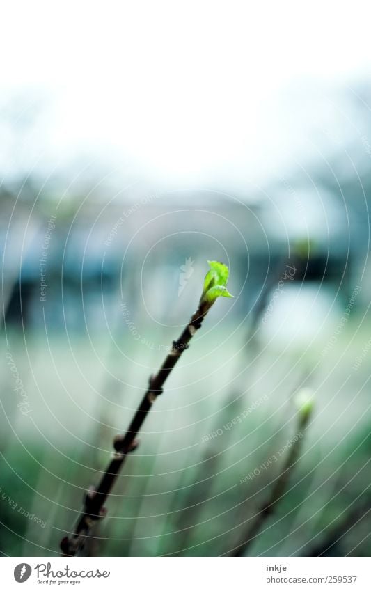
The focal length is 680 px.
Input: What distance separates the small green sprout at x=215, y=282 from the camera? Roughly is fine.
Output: 31 centimetres
